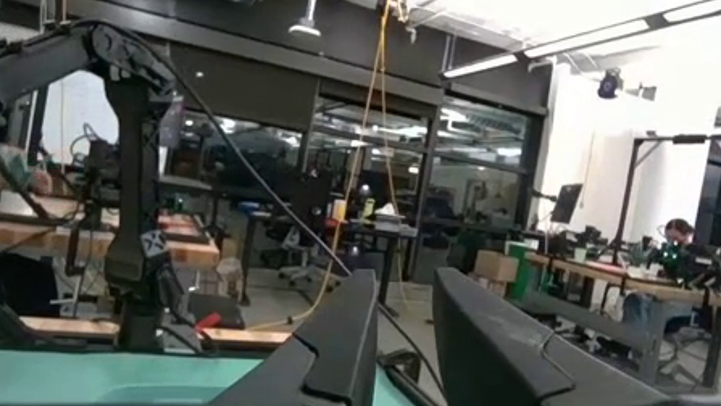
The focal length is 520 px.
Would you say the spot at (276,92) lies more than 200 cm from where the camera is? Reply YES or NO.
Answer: YES
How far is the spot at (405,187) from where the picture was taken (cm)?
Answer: 479.6 cm
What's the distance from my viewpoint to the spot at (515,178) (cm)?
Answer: 527.8 cm
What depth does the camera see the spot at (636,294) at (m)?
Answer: 2.989 m
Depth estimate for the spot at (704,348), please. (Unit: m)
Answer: 3.093 m
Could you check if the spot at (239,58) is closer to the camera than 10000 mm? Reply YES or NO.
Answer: YES
